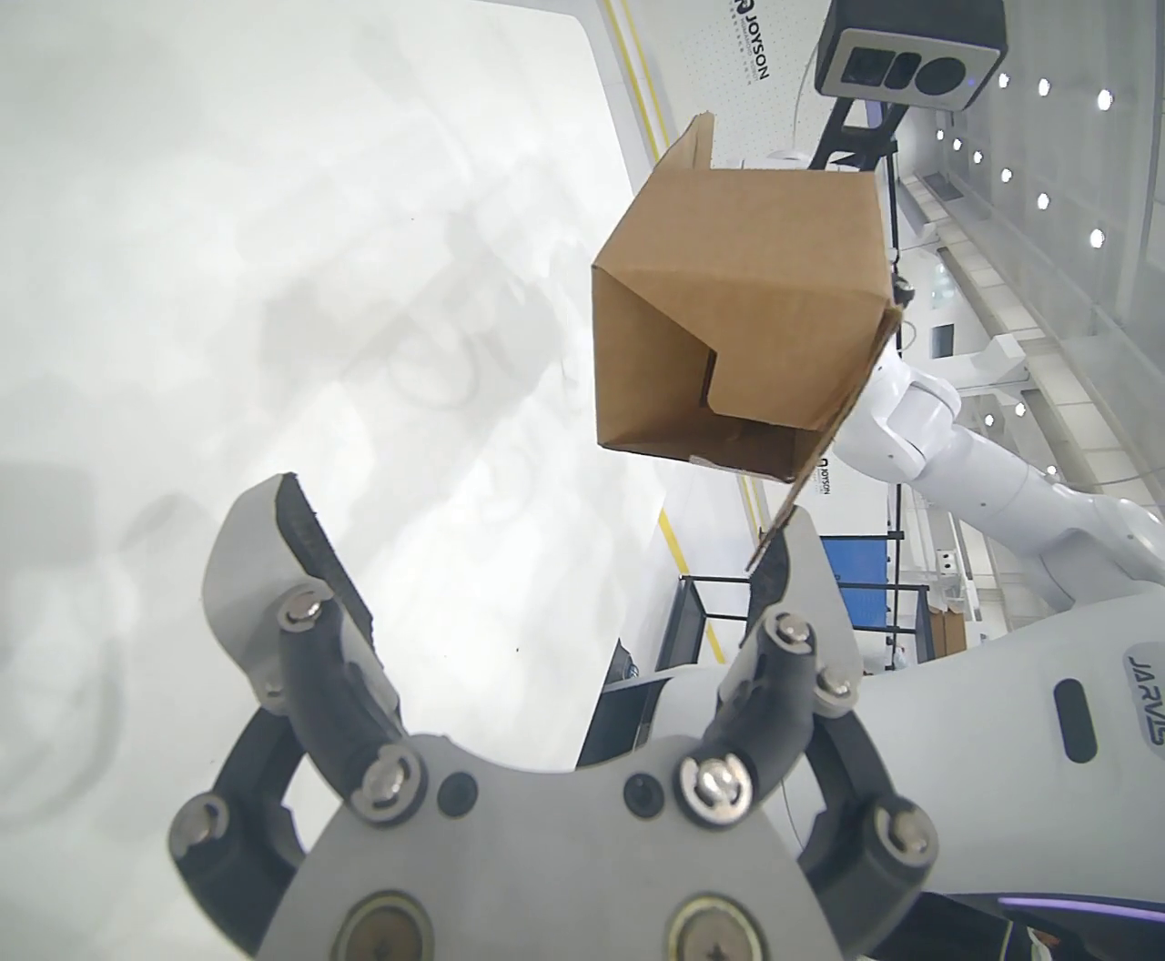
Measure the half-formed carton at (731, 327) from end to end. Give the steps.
Actual span ≈ 10.7 cm
Edge pixels: (683, 460), (789, 171)
Span in the image = sqrt((789 - 683)^2 + (460 - 171)^2) = 308 px
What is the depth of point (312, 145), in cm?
22.2
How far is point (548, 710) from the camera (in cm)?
38.4
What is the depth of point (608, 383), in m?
0.160
